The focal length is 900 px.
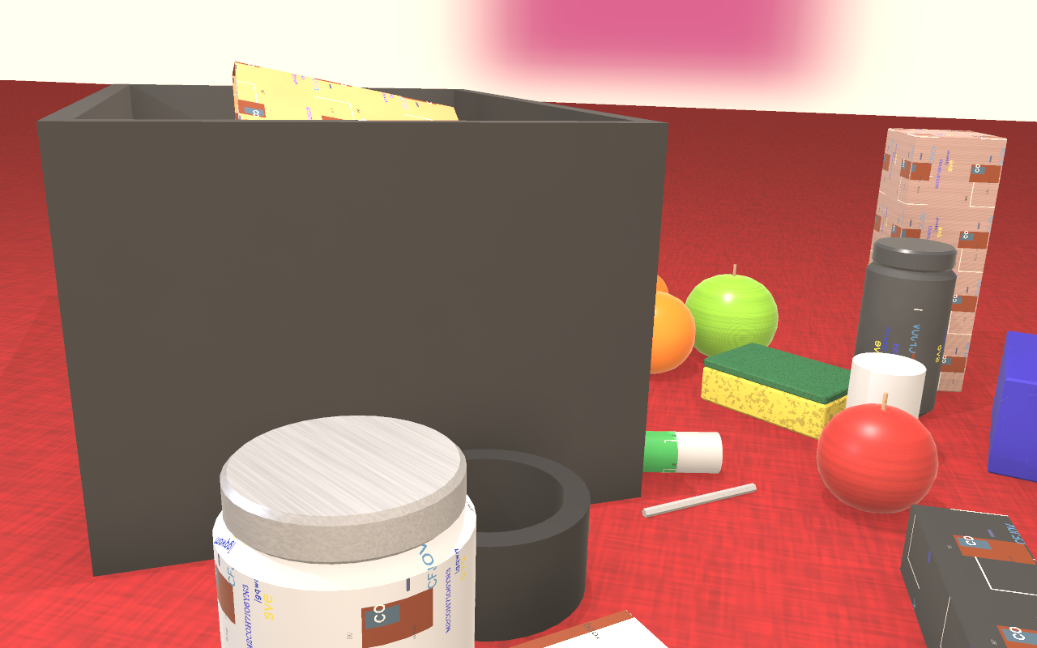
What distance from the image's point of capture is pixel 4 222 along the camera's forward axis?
50.82 inches

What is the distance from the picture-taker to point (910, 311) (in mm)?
640

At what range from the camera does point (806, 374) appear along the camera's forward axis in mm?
657

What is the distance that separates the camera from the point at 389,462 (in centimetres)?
27.7

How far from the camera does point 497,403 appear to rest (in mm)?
489

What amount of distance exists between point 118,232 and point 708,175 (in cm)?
177.5

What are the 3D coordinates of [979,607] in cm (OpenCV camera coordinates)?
(19.1, 11.7, 37.0)

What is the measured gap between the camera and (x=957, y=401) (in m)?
0.707

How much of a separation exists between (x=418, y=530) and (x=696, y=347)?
21.83 inches

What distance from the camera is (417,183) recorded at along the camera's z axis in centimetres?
44.0

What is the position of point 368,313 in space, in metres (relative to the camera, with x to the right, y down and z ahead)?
(-0.076, -0.005, 0.450)

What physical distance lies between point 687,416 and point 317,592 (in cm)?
45.3

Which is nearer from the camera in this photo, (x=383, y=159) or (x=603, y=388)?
(x=383, y=159)

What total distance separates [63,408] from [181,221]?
310mm

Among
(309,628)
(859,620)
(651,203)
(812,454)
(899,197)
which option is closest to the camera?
(309,628)

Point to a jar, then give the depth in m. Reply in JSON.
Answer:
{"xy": [909, 304], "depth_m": 0.639}

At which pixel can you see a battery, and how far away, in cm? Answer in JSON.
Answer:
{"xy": [682, 452], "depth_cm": 55.7}

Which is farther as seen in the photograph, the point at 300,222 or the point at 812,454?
the point at 812,454

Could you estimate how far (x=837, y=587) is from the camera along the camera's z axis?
1.480 ft
